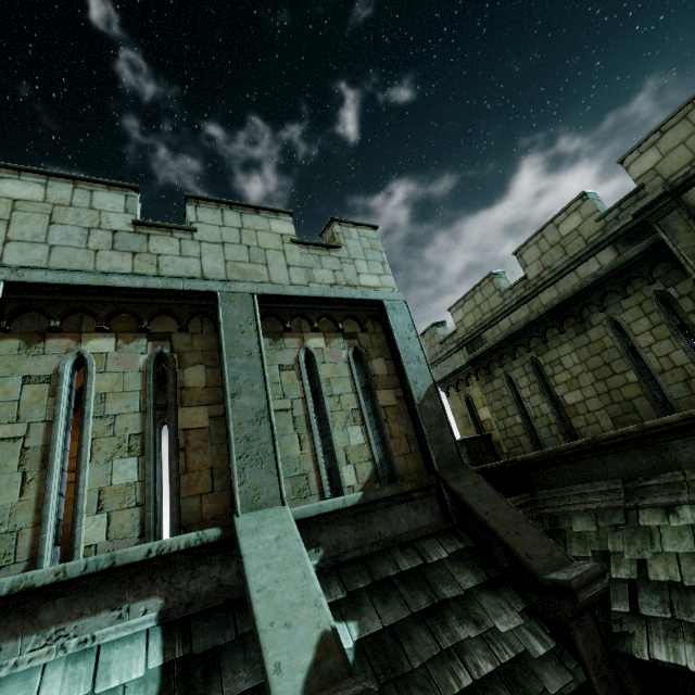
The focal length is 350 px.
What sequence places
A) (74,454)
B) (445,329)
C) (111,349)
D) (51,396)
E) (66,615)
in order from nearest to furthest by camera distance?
(66,615)
(51,396)
(111,349)
(74,454)
(445,329)

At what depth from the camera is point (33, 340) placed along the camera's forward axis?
177 inches

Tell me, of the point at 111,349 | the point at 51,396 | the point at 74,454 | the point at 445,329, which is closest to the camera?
the point at 51,396

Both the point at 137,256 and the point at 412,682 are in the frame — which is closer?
the point at 412,682

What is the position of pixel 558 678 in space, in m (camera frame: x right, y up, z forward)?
(2.26, -3.54, 3.72)

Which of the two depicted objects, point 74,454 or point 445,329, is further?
point 445,329

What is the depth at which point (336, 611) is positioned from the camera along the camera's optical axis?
3.99 m

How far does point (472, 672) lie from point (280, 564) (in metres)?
2.31

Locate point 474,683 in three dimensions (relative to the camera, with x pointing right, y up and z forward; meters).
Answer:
(1.30, -3.45, 3.57)

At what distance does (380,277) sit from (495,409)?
6.36 m

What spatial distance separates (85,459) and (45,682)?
1.98 meters

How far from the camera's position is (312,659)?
3.01 meters

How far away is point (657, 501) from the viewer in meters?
4.53

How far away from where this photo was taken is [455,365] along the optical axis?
39.9 ft

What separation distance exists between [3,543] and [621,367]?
10803mm

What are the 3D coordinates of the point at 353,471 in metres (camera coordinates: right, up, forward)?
(0.09, -1.93, 5.41)

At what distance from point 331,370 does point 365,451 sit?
1.47 metres

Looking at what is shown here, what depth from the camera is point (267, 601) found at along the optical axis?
134 inches

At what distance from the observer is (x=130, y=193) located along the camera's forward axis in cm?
589

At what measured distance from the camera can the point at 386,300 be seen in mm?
7117

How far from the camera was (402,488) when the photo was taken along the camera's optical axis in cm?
540

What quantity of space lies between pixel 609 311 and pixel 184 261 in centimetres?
913

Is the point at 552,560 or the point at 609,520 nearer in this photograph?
the point at 552,560
